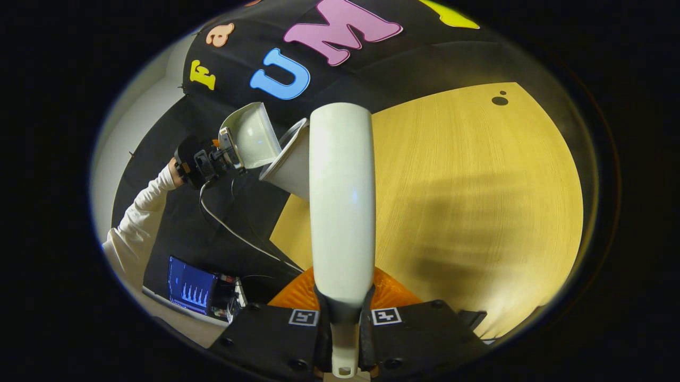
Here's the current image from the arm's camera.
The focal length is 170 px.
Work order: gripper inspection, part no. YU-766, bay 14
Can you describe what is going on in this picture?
A fisheye view shows a gripper holding a pale object near a wooden tabletop, with someone's arm, a lit screen and colorful letters on a dark background to the left and above.
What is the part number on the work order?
The part number is YU-766.
Of the spot at pixel (440,282) and the point at pixel (342,196), is the latter farther from the camera?
no
How far is the table at pixel (478,201) from me, looking through this camera, in cm?
24.0 centimetres
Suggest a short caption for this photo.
Gripper holding a pale object above a wooden table
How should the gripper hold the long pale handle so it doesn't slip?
Grip it firmly from both sides and keep it steady while moving.
